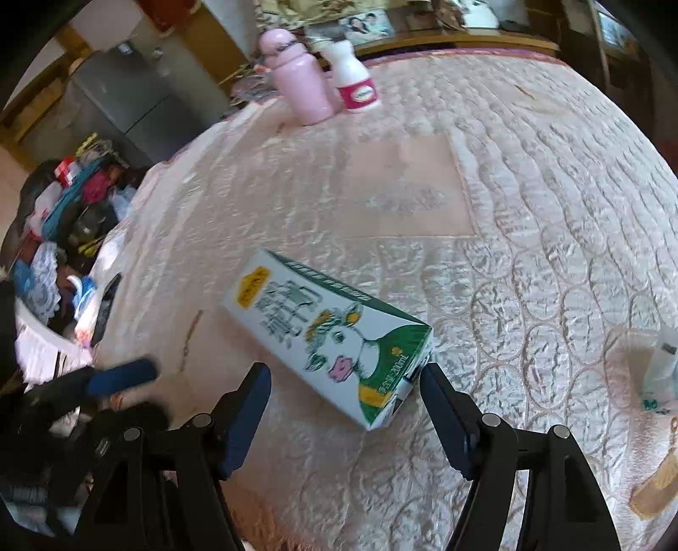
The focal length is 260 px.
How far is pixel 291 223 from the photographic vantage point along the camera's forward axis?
0.656 feet

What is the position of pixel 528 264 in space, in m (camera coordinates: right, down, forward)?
(0.100, -0.020, 0.114)

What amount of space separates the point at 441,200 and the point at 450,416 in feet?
0.437

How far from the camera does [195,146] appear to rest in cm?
53.1

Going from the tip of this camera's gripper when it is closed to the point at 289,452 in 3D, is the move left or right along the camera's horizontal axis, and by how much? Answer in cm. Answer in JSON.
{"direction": "left", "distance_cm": 2.9}

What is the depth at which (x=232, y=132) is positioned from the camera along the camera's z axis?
44.4cm

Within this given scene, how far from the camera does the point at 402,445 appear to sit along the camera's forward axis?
10.3 centimetres

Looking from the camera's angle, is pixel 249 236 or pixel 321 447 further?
pixel 249 236

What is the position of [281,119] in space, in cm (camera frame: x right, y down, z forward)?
(-10.2, -30.6, 35.4)

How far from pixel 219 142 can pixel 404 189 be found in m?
0.495

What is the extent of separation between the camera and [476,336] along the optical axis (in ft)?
0.365

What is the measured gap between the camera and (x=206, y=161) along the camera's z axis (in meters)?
0.414

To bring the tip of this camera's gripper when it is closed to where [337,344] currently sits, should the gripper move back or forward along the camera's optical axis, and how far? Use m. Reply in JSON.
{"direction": "back", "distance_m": 0.025}

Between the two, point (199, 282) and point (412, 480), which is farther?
point (199, 282)

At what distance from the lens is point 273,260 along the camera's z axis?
0.459ft

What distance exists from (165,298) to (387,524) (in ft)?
0.926

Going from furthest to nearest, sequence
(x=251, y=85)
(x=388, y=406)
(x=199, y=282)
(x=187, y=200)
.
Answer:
(x=251, y=85) → (x=187, y=200) → (x=199, y=282) → (x=388, y=406)

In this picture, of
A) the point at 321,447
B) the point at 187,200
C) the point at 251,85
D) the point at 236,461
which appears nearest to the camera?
the point at 236,461

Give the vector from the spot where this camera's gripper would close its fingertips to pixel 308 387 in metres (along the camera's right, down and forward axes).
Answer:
(-0.019, 0.009, 0.004)

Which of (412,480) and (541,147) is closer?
(412,480)

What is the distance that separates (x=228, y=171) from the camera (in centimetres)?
32.4

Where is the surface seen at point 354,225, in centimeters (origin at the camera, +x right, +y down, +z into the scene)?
(0.8, -5.2, 17.2)

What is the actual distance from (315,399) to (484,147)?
22.0 centimetres

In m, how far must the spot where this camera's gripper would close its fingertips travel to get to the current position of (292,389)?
0.031

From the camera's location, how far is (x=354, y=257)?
0.160 metres

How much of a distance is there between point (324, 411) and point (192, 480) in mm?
82

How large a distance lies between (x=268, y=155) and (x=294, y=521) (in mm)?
363
